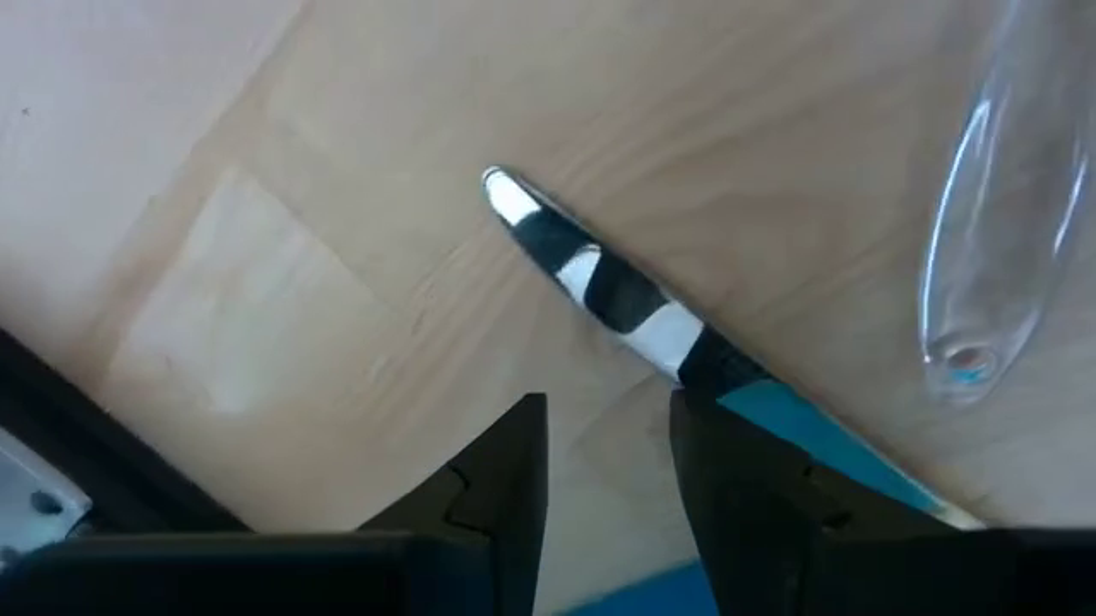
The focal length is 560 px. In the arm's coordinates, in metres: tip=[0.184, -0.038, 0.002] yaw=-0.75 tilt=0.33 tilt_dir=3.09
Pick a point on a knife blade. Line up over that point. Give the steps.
Knife blade: pixel (589, 281)
Going straight down, the gripper lands at: (620, 349)
Gap right in the image ≈ -0.007 m
Gap up in the image ≈ 0.019 m
Image right, in the arm's axes = (cos(yaw), sin(yaw)) = (cos(-0.75), sin(-0.75)) = (0.732, -0.682)
Image up, in the arm's axes = (-sin(yaw), cos(yaw)) = (0.682, 0.732)
Move = gap right × image right + gap up × image up = -0.007 × (0.732, -0.682) + 0.019 × (0.682, 0.732) = (0.008, 0.019) m
Target = tip + move = (0.184, -0.038) + (0.008, 0.019) = (0.192, -0.019) m
Distance to move = √(0.008² + 0.019²) = 0.021 m
Already lined up (within 0.02 m)? 0.021 ≥ 0.02, so no
